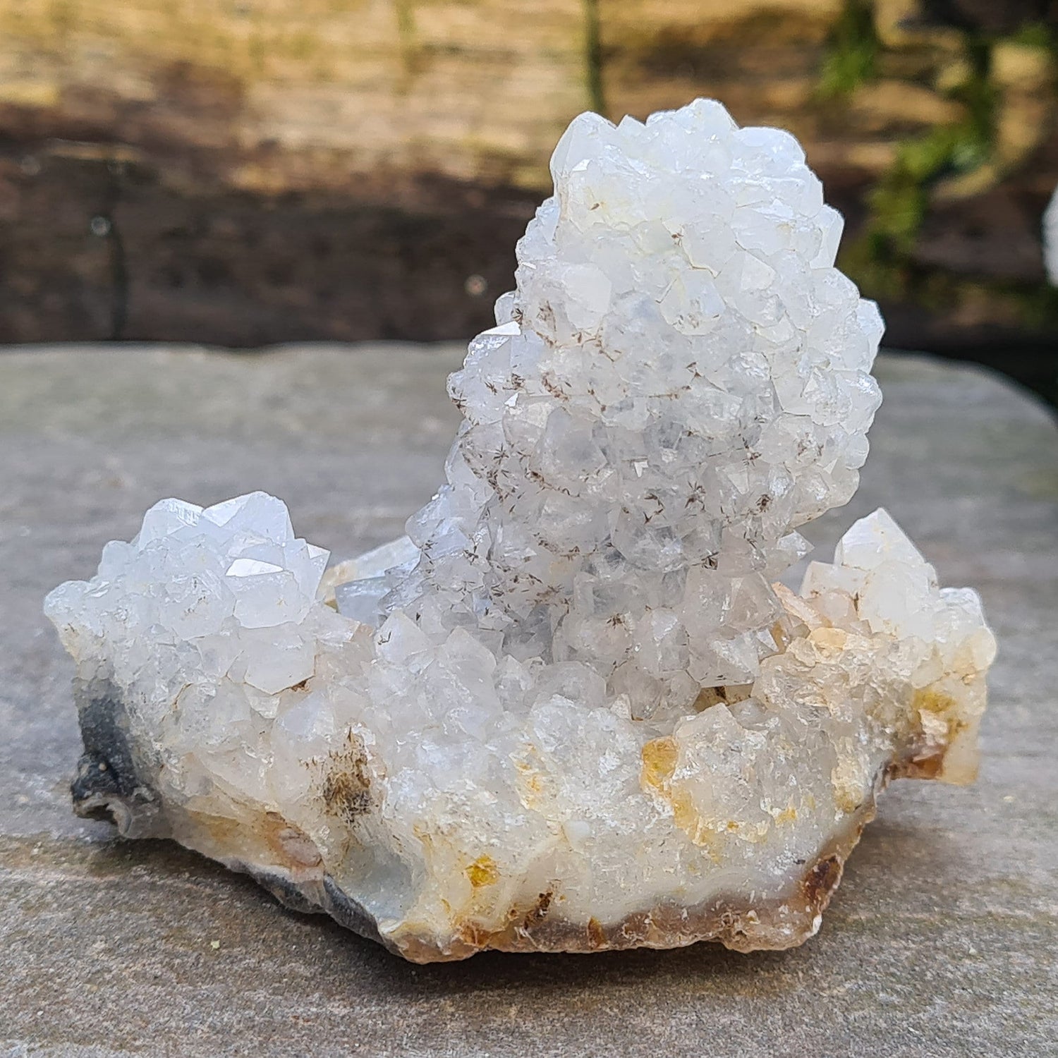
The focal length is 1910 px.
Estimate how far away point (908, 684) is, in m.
0.193
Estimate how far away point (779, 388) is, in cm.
17.9
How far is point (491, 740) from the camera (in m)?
0.180
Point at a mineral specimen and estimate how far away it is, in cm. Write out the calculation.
Location: (567, 601)
Endpoints: (224, 861), (878, 334)
Size in pixels = sqrt((878 - 224)**2 + (861 - 334)**2) = 840 px
Physical size ~ 8.0 cm
Distance = focal length * physical size / size in pixels = 1910 * 8.0 / 840 = 18.2 cm
